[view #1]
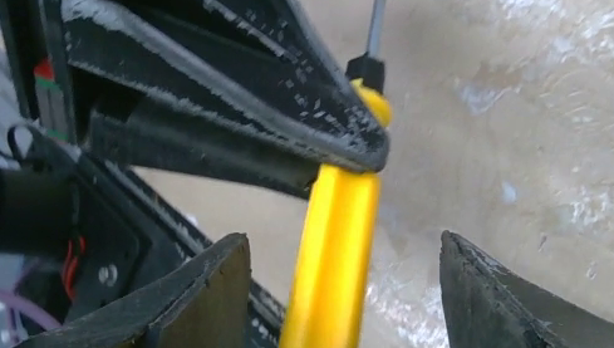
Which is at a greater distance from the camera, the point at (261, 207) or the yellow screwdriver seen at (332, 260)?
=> I'd go with the point at (261, 207).
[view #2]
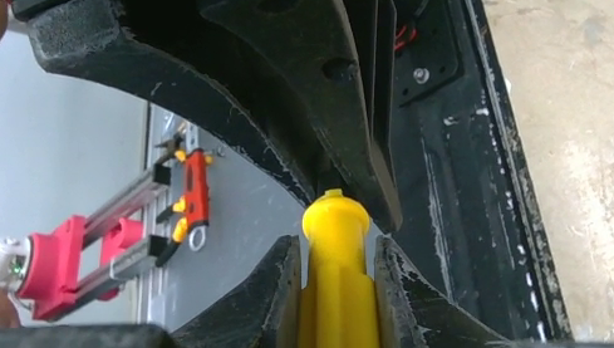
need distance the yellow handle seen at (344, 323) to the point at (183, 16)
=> Close to 7.6 cm.
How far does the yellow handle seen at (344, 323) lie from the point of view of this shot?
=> I'd estimate 11.8 cm.
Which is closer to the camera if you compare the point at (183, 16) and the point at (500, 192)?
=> the point at (183, 16)
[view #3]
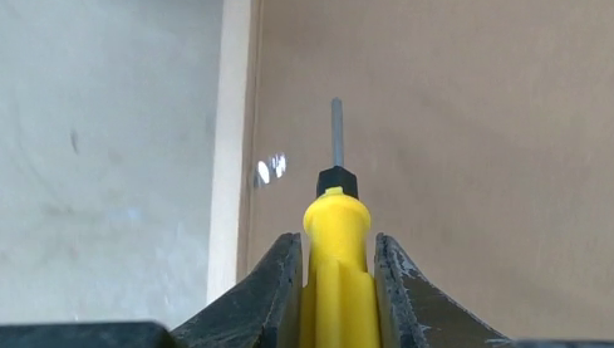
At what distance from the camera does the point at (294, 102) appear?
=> I'd say 26.9 cm.
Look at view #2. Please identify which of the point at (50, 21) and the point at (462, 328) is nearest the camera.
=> The point at (462, 328), it seems.
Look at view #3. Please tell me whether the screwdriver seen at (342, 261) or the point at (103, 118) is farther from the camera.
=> The point at (103, 118).
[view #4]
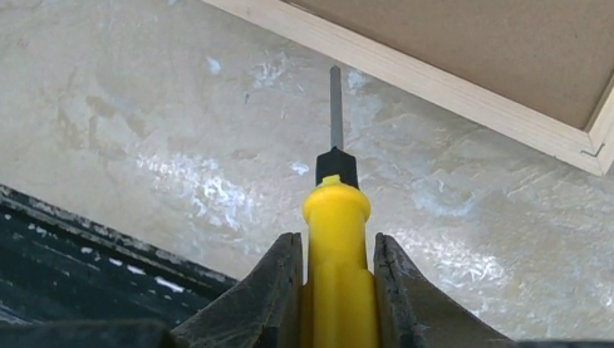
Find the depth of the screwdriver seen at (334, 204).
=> The camera is 13.9 cm from the screwdriver seen at (334, 204).
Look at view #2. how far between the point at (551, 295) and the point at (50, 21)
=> It comes to 32.3 cm.
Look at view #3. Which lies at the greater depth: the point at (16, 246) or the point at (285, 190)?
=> The farther one is the point at (16, 246).
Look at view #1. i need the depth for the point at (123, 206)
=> Its depth is about 40.4 cm.
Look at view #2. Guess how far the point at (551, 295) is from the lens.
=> The camera is 33.4 cm from the point at (551, 295).
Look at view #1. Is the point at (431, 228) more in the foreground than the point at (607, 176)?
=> no
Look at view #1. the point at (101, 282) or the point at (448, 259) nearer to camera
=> Looks like the point at (448, 259).
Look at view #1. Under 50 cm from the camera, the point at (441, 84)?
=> yes
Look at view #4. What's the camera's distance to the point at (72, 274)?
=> Around 34.1 cm.
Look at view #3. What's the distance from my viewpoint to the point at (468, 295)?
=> 24.5 cm from the camera.
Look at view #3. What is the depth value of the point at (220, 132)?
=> About 28.6 cm from the camera.
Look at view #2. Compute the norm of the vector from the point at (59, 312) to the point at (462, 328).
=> roughly 98.9 cm
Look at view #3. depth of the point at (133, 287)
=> I'd estimate 29.9 cm.
